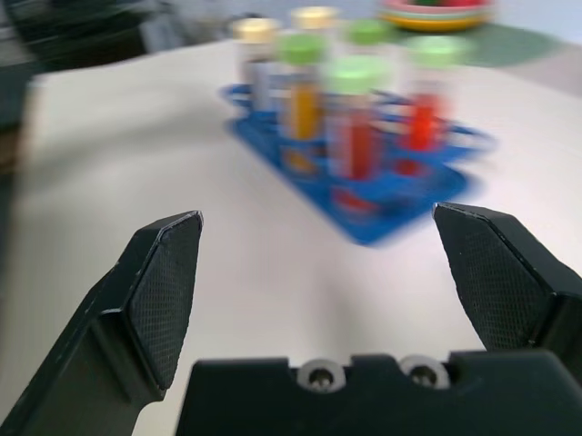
Find the distance between the spot at pixel (x=196, y=235) and the camera. Use inches. A rough figure will do. Don't use digits.
Answer: Four inches
Need depth of the spot at pixel (x=458, y=262) from the camera. Use inches. A rough figure will do. Don't use digits.
Answer: Four inches
how far away is the spot at pixel (x=415, y=123) from the camera in this shot
Use inches. A rough figure will do. Don't use digits.
Answer: Ten inches
how far away is the spot at pixel (x=375, y=283) from the camera in this shot
Use inches. A rough figure will do. Don't use digits.
Answer: Nine inches
Compute the depth of the spot at pixel (x=15, y=240) in camera coordinates. Use inches. A rough figure will do. Don't use digits.
Answer: Eleven inches
the depth at the spot at pixel (x=310, y=219)? Use inches. A rough figure will do. Don't use digits.
Answer: Eleven inches
how far is the spot at pixel (x=129, y=280) from the spot at pixel (x=375, y=283) in real life
Use inches. A rough figure will do. Don't use digits.
Answer: Seven inches
